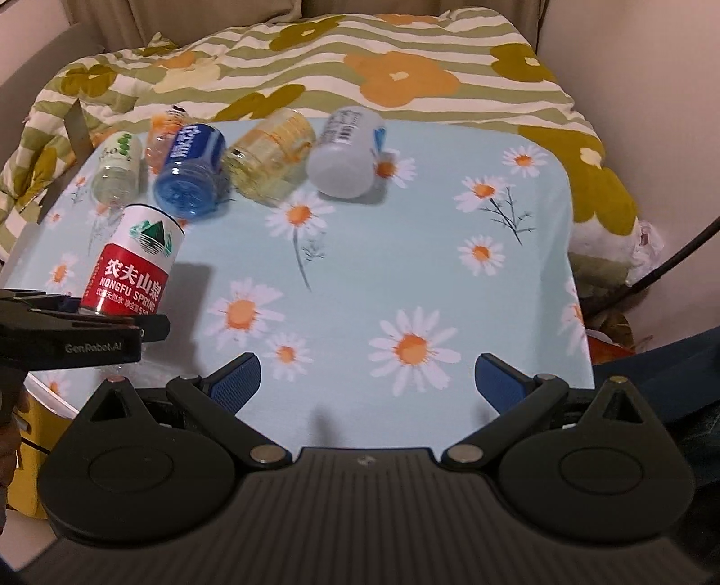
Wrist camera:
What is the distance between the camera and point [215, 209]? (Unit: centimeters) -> 30.2 cm
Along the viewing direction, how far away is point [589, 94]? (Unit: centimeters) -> 72.0 cm
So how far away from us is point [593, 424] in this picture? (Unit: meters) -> 0.055 m
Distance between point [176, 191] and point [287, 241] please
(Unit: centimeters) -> 12.0 cm
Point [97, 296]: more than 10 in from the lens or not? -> no
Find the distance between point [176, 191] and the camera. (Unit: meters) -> 0.269 m
